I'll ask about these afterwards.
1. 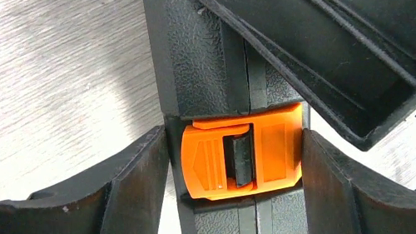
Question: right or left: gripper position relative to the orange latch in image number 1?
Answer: left

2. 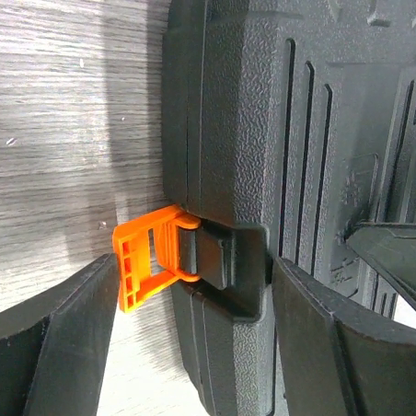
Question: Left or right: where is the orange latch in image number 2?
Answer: left

